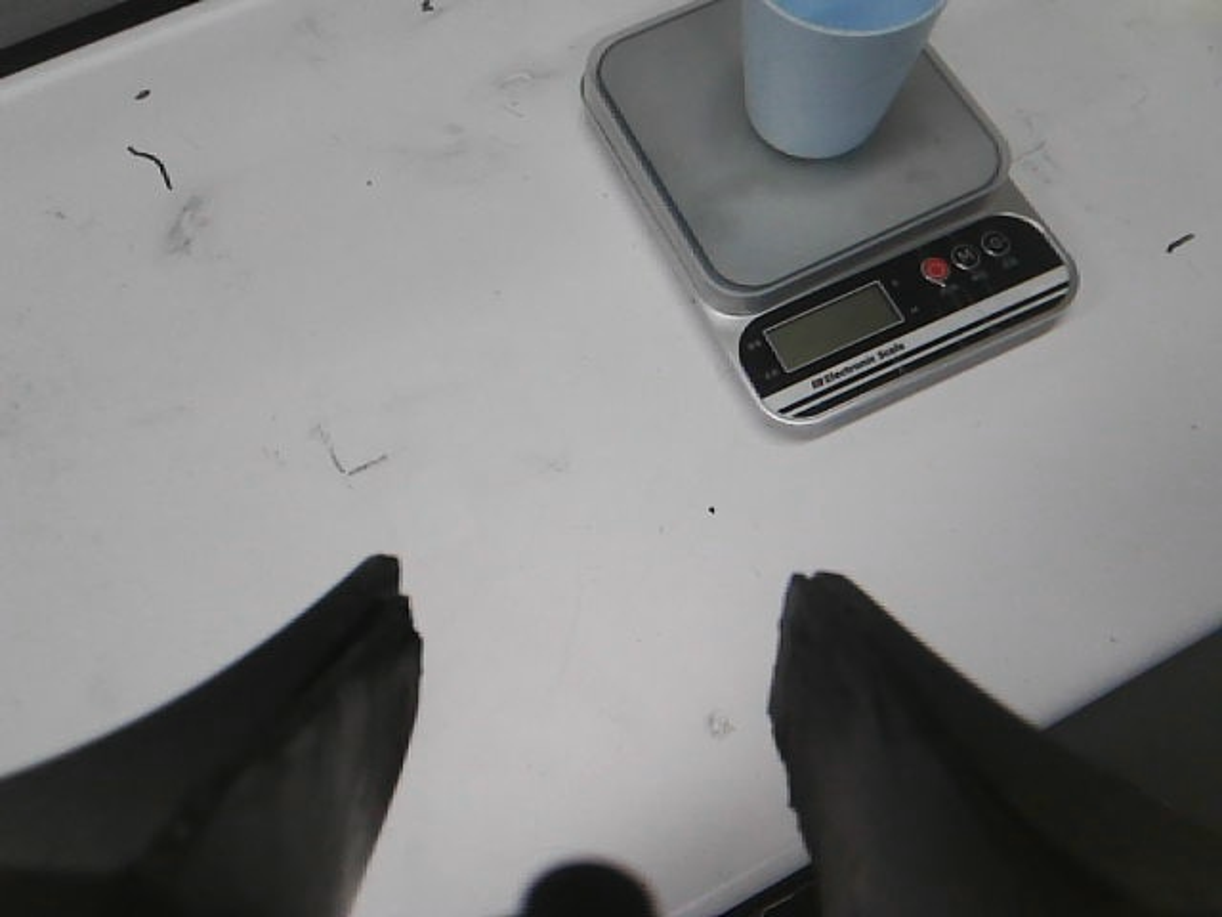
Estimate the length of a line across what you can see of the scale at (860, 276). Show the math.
Actual span ≈ 14.5 cm
Opposite edges: (682, 265), (971, 101)
Span in the image = sqrt((971 - 682)^2 + (265 - 101)^2) = 332 px
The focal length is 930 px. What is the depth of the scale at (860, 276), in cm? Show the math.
Depth = focal length * actual span / span in the image = 930 * 14.5 / 332 = 40.6 cm
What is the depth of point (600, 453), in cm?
38.4
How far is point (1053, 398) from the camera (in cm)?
38.7
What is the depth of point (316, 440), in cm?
39.1
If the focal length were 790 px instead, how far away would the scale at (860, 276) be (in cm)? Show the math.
Depth = focal length * actual span / span in the image = 790 * 14.5 / 332 = 34.5 cm
